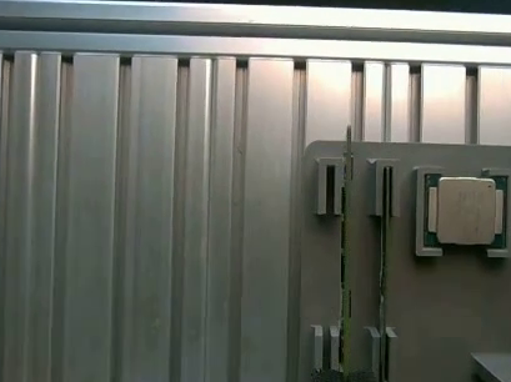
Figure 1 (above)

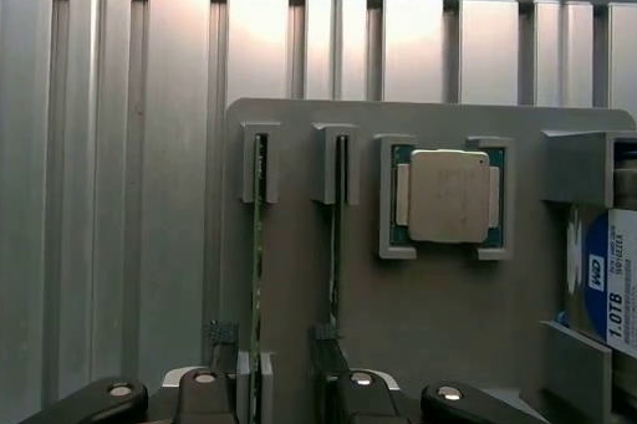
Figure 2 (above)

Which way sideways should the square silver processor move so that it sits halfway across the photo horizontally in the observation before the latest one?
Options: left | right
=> left
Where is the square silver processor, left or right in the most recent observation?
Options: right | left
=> right
